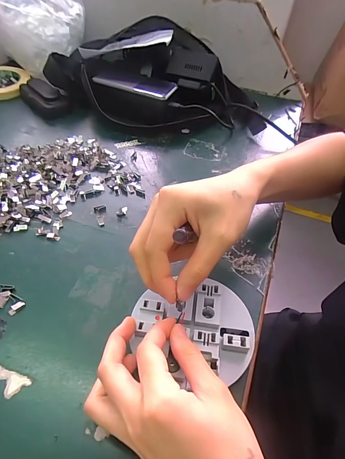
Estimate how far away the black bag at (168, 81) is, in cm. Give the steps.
Edges: (48, 83), (244, 92)
Real span ≈ 32.1 cm
Span in the image = √((244 − 48)² + (92 − 83)²) = 196 px
Focal length ≈ 300 px
Distance from the camera = focal length × real span / span in the image = 300 × 32.1 / 196 = 49.1 cm
